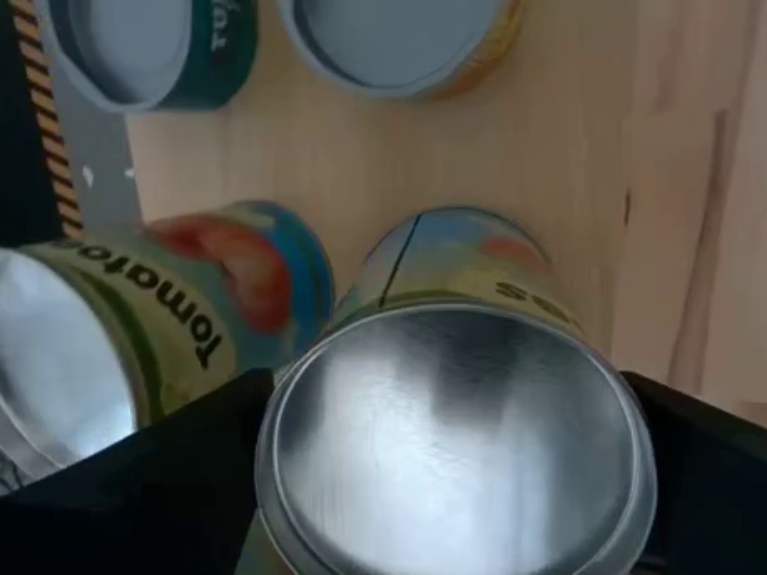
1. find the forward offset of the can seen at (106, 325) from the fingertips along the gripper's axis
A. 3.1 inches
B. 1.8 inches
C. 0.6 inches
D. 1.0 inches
C. 0.6 inches
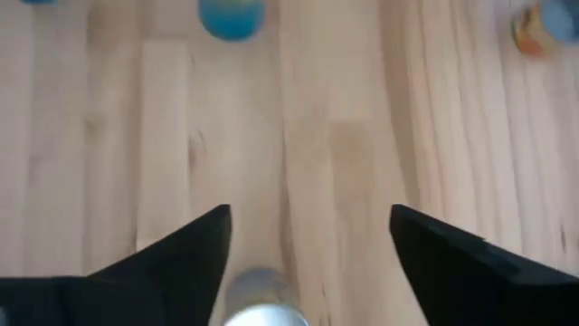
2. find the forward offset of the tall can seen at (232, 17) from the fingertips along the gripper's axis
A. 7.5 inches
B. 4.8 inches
A. 7.5 inches
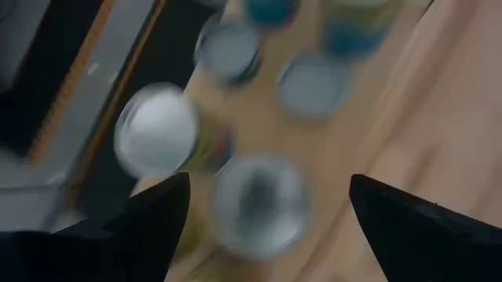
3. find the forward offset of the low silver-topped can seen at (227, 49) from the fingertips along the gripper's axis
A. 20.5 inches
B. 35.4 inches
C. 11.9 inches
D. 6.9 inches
D. 6.9 inches
